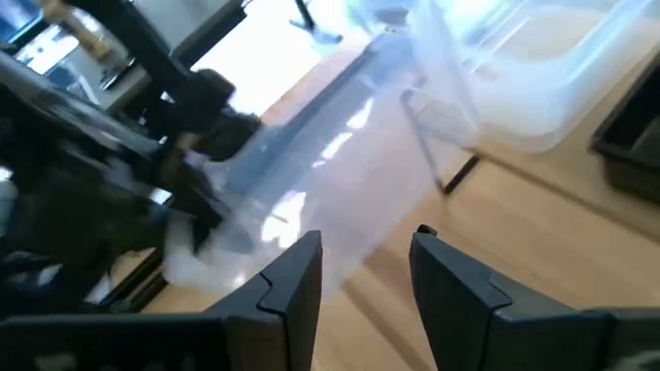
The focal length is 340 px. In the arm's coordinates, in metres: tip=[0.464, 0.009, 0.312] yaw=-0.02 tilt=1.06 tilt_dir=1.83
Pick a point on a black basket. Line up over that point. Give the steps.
Black basket: at (626, 137)
Where the gripper would land: below the picture
Error right in the picture ≈ 0.147 m
Error up in the picture ≈ 0.121 m
Picture right, in the arm's axes = (cos(yaw), sin(yaw)) = (cos(-0.02), sin(-0.02)) = (1.000, -0.020)
Picture up, in the arm's axes = (-sin(yaw), cos(yaw)) = (0.020, 1.000)
Move = error right × picture right + error up × picture up = 0.147 × (1.000, -0.020) + 0.121 × (0.020, 1.000) = (0.149, 0.118) m
Target = tip + move = (0.464, 0.009) + (0.149, 0.118) = (0.613, 0.127) m
Distance to move = √(0.149² + 0.118²) = 0.190 m
Lined up already (within 0.02 m)? 0.190 ≥ 0.02, so no
